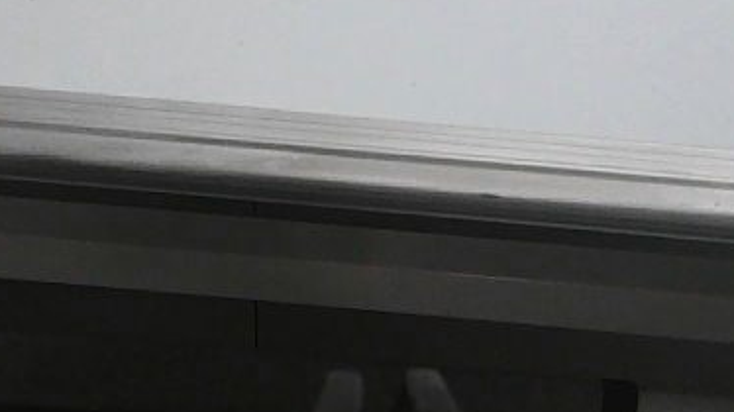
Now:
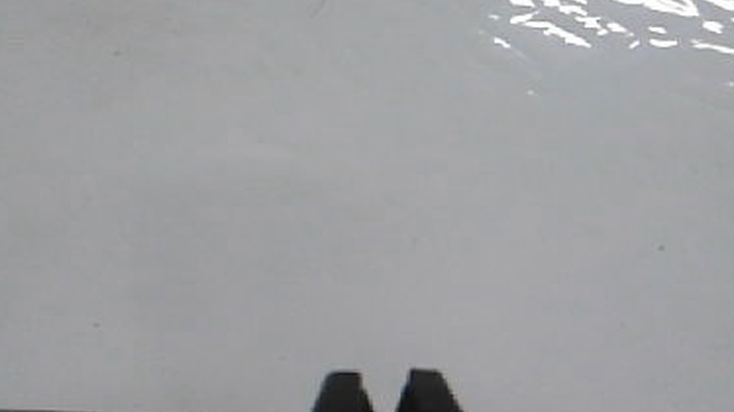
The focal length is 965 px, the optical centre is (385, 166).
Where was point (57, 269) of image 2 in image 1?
out of view
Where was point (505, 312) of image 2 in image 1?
[487, 5]
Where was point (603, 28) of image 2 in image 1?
out of view
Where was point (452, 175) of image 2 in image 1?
out of view
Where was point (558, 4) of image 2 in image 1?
out of view
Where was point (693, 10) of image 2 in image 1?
out of view
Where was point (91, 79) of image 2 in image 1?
out of view
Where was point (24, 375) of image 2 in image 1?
out of view
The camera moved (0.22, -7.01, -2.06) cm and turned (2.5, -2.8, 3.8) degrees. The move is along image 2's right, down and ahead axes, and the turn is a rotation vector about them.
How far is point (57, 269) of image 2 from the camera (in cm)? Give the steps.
Same point in image 1: out of view, so can't triangulate
Estimated depth ≈ 26.9 cm
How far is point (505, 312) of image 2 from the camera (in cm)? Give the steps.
Same point in image 1: (487, 5)
Lens distortion: small
Without the rotation = (487, 5) rotated by (-2.5, 2.8, -3.8) degrees = (525, 39)
Shift in y = 39 − 312 = -273 px
Pixels from centre = 39 − 166 = -127 px
Depth = (focal length × move down − pixels from centre × move ahead) ÷ shift = (965 × (-7.01) − (-127) × (-2.06)) ÷ (-273) = (-6764.65 − 261.62) ÷ (-273) = -7026.27 ÷ (-273) = 25.7 cm
